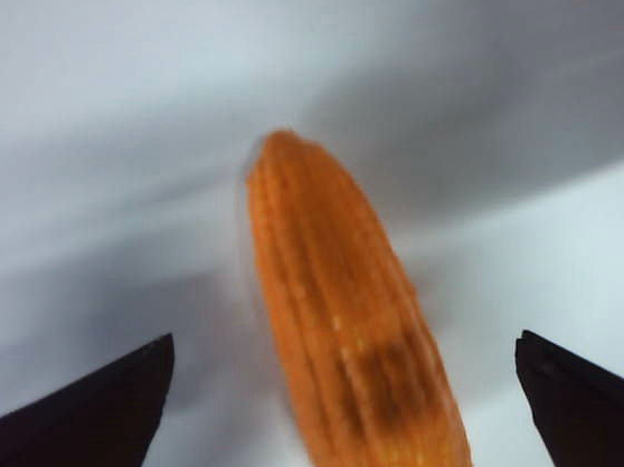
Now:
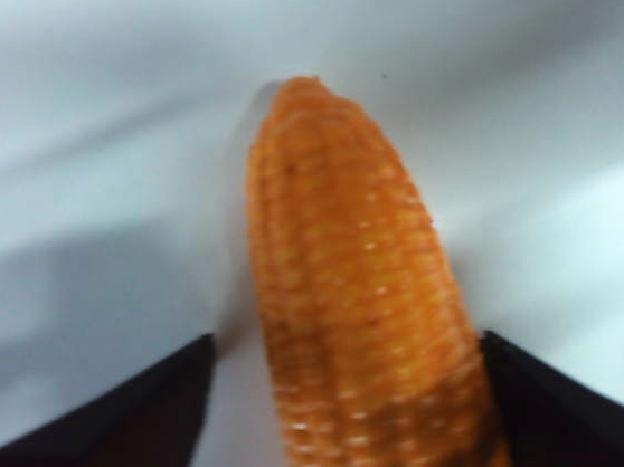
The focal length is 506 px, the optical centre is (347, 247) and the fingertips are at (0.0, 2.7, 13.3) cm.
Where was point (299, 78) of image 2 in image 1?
[280, 132]
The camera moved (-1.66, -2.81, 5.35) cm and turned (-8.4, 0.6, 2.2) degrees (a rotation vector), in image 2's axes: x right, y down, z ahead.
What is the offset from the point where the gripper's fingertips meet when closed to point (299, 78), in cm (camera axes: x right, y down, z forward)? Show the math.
In image 1: (280, 132)
Lens distortion: small
Corrected for the turn = (280, 132) rotated by (8.4, -0.6, -2.2) degrees = (265, 53)
Shift in x = 265 - 299 = -34 px
Pixels from centre = 265 - 347 = -82 px
Depth = (focal length * move right - pixels from centre * move ahead) / shift = (506 * (-1.66) - (-82) * 5.35) / (-34) = (-839.96 - (-438.7)) / (-34) = -401.26 / (-34) = 11.8 cm
Right of the camera = (x - centre x) * depth / focal length = (299 - 347) * 11.8 / 506 = -1.1 cm
Down from the camera = (y - centre y) * depth / focal length = (78 - 247) * 11.8 / 506 = -3.9 cm
Offset = (right, down, depth) - fingertips = (-1.1, -3.9, 11.8) - (0.0, 2.7, 13.3) = (-1.1, -6.6, -1.5) cm
Is that point where the fingertips would close? no
